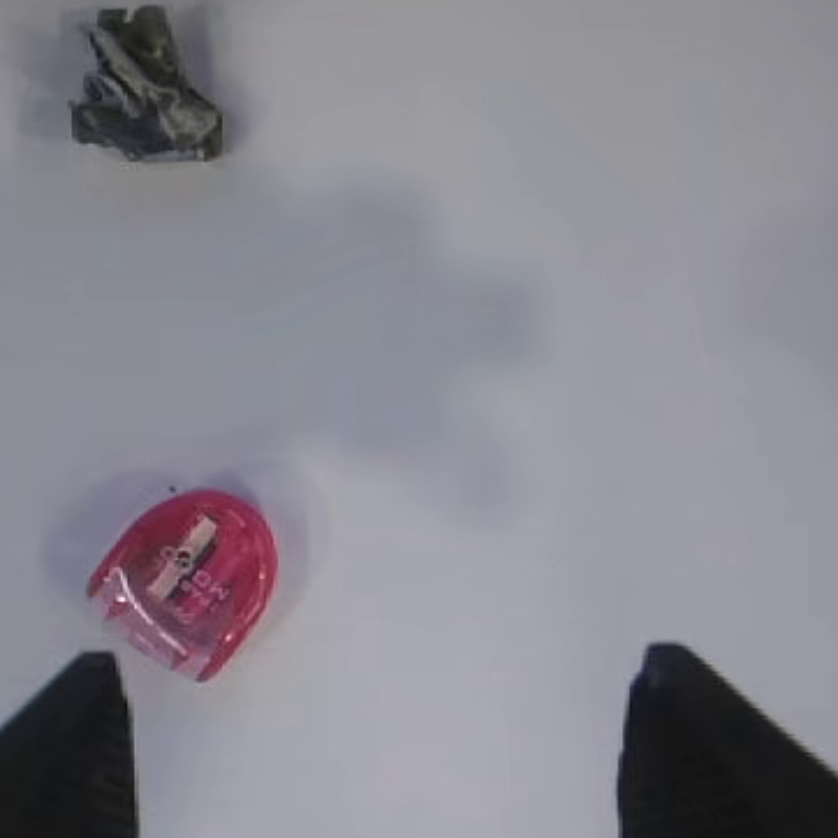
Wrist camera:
Estimate the red pencil sharpener at (x=181, y=589)'s real width, not how big it looks in the image. In centimetres, please.

3.6 centimeters

Compute the depth of the red pencil sharpener at (x=181, y=589) in camera coordinates. In centimetres, please.

25.8 centimeters

